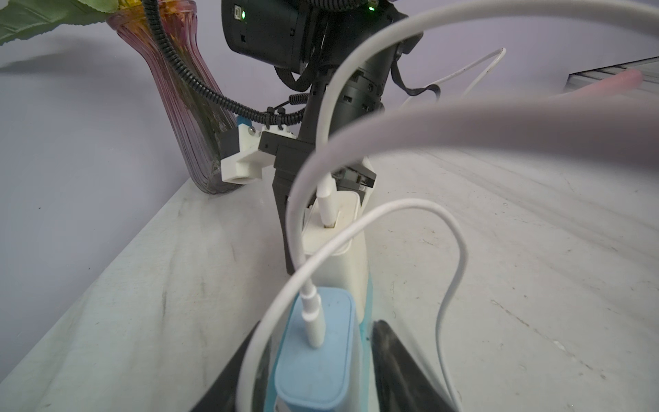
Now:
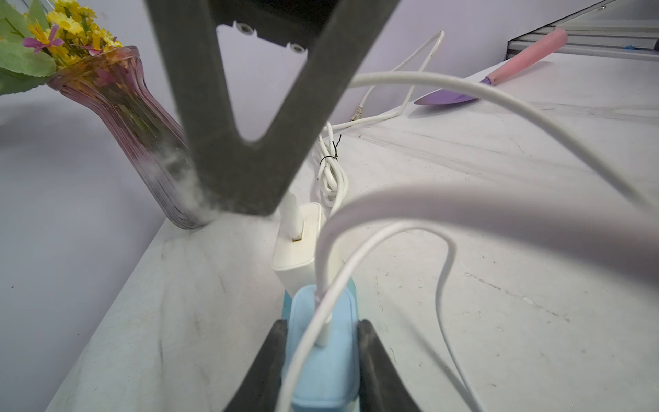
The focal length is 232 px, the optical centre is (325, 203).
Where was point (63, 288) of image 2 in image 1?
[84, 221]
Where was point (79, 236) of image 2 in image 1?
[107, 175]
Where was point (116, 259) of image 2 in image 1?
[136, 205]
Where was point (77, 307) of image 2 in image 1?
[93, 242]
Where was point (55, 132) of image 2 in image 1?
[103, 72]
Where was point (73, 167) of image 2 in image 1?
[114, 109]
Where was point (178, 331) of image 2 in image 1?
[183, 288]
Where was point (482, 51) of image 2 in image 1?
[538, 79]
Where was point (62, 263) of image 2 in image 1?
[87, 198]
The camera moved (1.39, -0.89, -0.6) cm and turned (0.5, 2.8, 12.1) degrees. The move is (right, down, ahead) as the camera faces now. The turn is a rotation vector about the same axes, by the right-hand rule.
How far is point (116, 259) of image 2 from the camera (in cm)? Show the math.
In image 1: (136, 205)
Lens distortion: small
Without the rotation = (136, 205) rotated by (-0.5, -2.8, -12.1) degrees = (121, 250)
Disparity in y = 250 - 259 = -9 px, too small to triangulate
Depth by eye ≈ 33.5 cm
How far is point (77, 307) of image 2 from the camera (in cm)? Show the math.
In image 1: (93, 242)
Lens distortion: small
Without the rotation = (93, 242) rotated by (-0.5, -2.8, -12.1) degrees = (83, 298)
Disparity in y = 298 - 307 = -9 px, too small to triangulate
Depth by eye ≈ 27.5 cm
